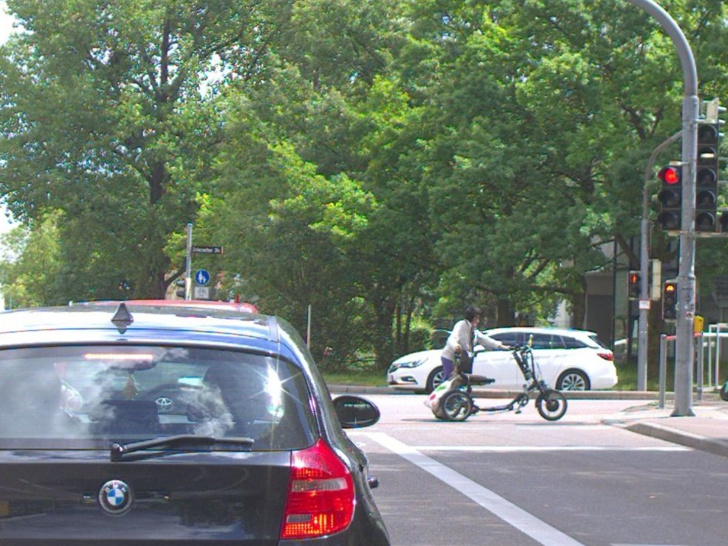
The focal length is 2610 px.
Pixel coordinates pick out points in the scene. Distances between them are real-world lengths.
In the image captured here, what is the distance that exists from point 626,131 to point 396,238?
434 inches

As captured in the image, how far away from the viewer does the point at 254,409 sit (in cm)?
912

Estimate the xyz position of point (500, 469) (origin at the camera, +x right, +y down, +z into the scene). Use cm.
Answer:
(119, 170, 2287)

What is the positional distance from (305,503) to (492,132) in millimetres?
53869

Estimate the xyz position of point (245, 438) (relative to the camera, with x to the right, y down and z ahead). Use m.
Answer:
(-0.37, 0.52, 8.23)

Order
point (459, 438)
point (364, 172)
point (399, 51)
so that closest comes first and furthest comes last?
point (459, 438) → point (364, 172) → point (399, 51)

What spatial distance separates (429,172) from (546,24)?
4.87 m

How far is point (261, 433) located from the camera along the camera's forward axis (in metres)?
8.22

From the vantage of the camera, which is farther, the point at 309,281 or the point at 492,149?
the point at 309,281

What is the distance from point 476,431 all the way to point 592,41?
3301cm

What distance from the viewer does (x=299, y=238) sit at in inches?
2882

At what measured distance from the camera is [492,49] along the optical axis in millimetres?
63603

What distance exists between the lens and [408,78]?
7774 centimetres

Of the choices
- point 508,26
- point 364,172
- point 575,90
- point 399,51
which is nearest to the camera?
point 575,90

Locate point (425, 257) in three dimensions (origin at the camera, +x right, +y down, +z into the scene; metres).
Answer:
(1.72, -0.43, 73.30)

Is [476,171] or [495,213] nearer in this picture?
[476,171]

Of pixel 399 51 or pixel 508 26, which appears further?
pixel 399 51

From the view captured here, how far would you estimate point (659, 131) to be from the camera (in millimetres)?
62968

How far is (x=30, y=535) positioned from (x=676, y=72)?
52.0 meters

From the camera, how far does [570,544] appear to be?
16.1 metres

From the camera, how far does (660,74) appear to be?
199ft

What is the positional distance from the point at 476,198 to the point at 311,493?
5428 cm

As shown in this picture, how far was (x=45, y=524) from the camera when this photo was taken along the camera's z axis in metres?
7.60
